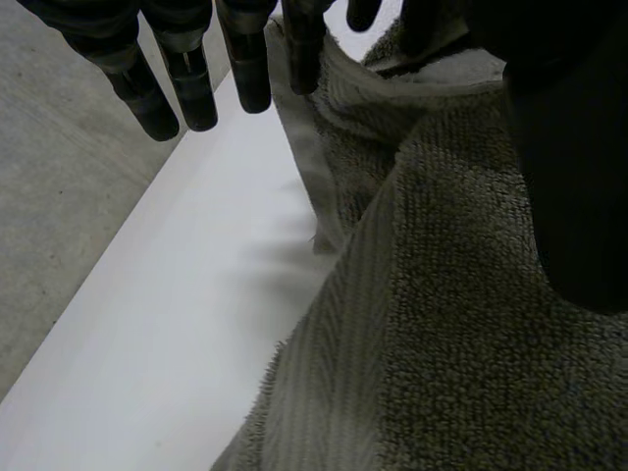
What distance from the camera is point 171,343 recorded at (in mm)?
360

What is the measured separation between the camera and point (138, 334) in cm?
39.2

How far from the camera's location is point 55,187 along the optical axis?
503 millimetres

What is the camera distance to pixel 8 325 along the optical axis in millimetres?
469

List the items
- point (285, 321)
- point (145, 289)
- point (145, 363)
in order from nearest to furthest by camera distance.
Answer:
point (285, 321) < point (145, 363) < point (145, 289)

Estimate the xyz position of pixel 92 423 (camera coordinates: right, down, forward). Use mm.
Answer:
(-206, 171, 354)

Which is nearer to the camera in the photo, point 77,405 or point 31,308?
point 77,405

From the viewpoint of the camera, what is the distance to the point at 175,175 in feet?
1.779

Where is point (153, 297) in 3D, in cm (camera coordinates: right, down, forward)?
(-17.2, 6.3, 41.0)

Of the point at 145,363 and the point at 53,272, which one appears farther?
the point at 53,272

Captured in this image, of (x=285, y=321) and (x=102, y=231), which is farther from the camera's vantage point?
(x=102, y=231)

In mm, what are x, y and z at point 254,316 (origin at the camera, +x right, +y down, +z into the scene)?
(-51, 66, 325)

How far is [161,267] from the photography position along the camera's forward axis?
432 mm

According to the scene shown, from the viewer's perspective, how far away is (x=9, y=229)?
1.540 feet

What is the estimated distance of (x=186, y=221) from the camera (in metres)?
0.453

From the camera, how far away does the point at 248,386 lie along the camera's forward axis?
29.5cm

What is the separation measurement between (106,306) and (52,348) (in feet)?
0.306

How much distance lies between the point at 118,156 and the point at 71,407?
33.9 centimetres

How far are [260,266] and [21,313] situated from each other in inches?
13.81

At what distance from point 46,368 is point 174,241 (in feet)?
0.701

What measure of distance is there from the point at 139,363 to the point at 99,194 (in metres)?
0.283

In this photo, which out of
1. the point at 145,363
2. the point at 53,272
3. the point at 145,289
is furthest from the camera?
the point at 53,272

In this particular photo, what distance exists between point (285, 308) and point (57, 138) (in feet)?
1.360
